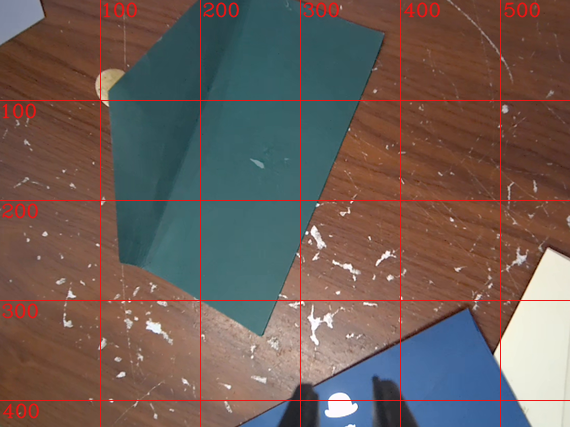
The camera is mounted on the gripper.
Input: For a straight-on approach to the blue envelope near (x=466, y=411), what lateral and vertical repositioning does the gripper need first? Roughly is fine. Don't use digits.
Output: right nine centimetres; down thirteen centimetres
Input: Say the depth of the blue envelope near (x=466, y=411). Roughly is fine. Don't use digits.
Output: twenty-three centimetres
